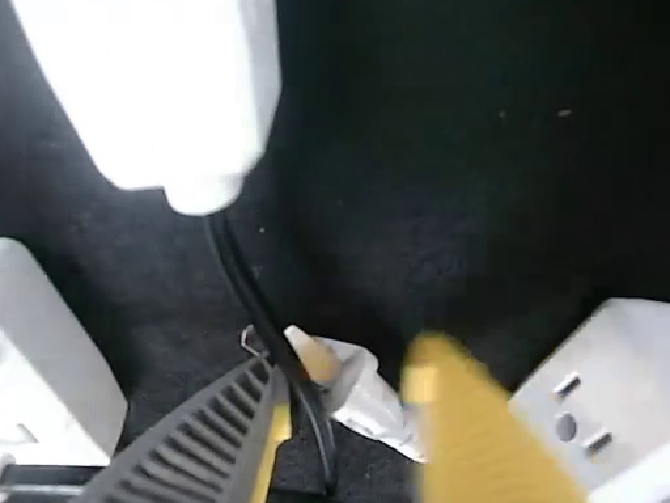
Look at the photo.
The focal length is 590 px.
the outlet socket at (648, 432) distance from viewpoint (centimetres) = 10.1
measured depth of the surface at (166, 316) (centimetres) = 12.0
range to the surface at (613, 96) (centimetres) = 9.0
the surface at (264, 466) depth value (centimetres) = 10.2
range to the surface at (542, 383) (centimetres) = 12.8
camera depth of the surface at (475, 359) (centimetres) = 13.0
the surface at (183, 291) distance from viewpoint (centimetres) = 11.6
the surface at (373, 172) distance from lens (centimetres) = 9.6
